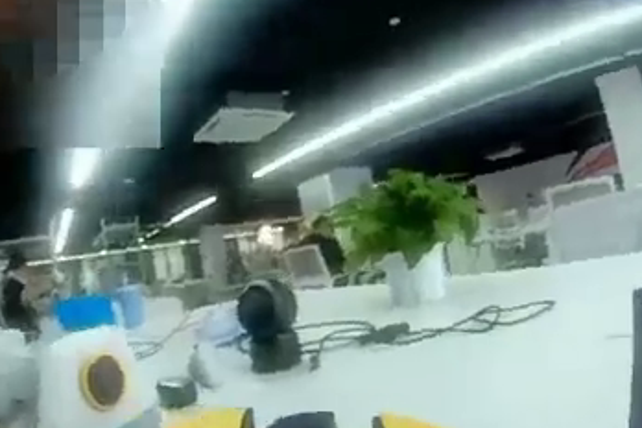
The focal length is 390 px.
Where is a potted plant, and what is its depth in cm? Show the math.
Location: (399, 224)
Opposite edges: (368, 265), (472, 198)
Apparent size = sqrt((472 - 368)**2 + (265 - 198)**2) = 124 px
Actual size ~ 27.8 cm
Depth = focal length * actual size / apparent size = 390 * 27.8 / 124 = 87.4 cm
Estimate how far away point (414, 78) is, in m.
3.74
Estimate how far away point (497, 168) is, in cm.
502.7
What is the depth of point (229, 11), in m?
2.39
